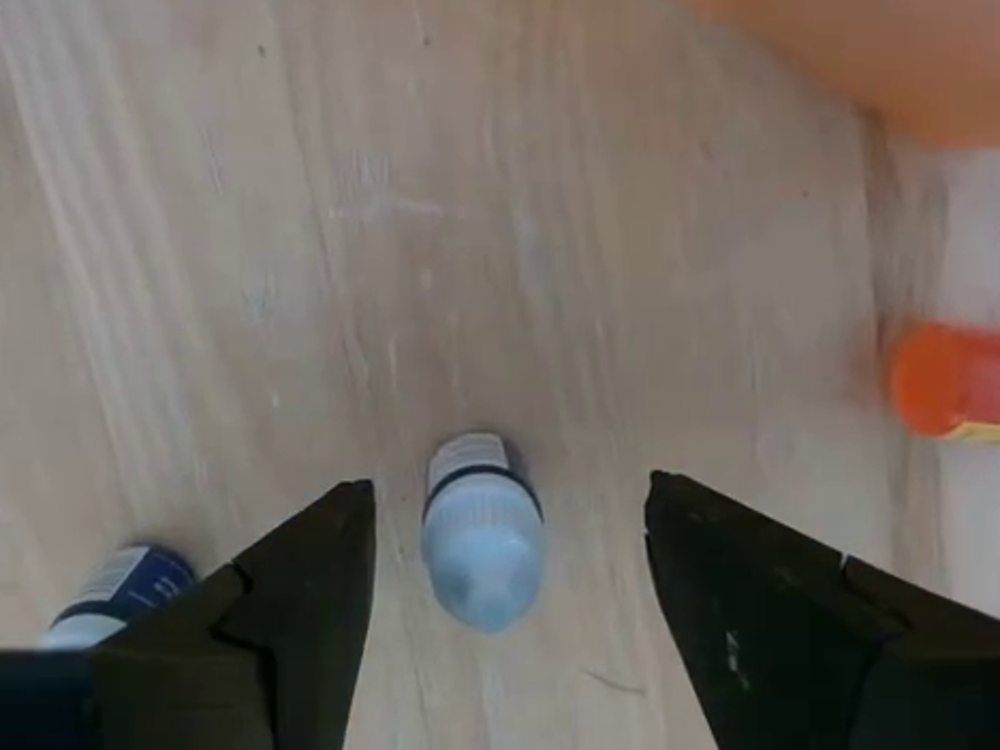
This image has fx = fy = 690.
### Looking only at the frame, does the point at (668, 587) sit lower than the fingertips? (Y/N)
Y.

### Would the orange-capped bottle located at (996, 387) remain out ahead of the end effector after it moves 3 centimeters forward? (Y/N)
N.

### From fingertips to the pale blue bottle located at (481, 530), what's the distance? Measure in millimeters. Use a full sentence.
Distance from the claw tips to the pale blue bottle located at (481, 530) is estimated at 12 millimeters.

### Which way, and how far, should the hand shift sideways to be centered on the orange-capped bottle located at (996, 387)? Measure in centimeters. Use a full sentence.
Compared with the fingertips, the orange-capped bottle located at (996, 387) sits off to the side by 8.4 centimeters to the right.

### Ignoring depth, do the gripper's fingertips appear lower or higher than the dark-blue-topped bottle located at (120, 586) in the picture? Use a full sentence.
In the picture, the gripper's fingertips appear higher than the dark-blue-topped bottle located at (120, 586).

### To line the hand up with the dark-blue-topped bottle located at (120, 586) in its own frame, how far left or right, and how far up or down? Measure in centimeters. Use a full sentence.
To line the gripper up with the dark-blue-topped bottle located at (120, 586) in its own frame, it should move 6.7 centimeters to the left and 2.2 centimeters down.

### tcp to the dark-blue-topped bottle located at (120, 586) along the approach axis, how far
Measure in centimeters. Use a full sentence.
Only counting the approach direction, the dark-blue-topped bottle located at (120, 586) is forward of the fingertip plane by 0.6 centimeters.

